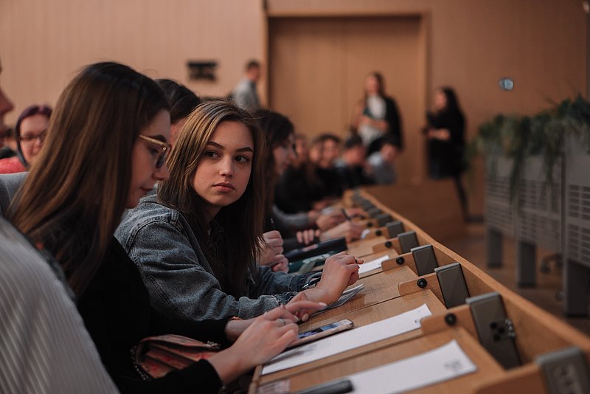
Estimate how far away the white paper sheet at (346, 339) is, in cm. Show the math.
Edges: (261, 371), (430, 313)
True size ≈ 40.1 cm
Size in the image = √((430 − 261)² + (371 − 313)²) = 179 px
Focal length ≈ 700 px
Distance = focal length × true size ÷ size in the image = 700 × 40.1 ÷ 179 = 156.8 cm
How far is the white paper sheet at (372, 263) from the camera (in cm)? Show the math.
Edges: (358, 270), (389, 259)
True size ≈ 11.7 cm
Size in the image = √((389 − 358)² + (270 − 259)²) = 33 px
Distance = focal length × true size ÷ size in the image = 700 × 11.7 ÷ 33 = 248.2 cm
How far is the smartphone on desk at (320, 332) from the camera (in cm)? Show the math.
Edges: (288, 347), (353, 326)
True size ≈ 16.7 cm
Size in the image = √((353 − 288)² + (347 − 326)²) = 68 px
Distance = focal length × true size ÷ size in the image = 700 × 16.7 ÷ 68 = 171.9 cm
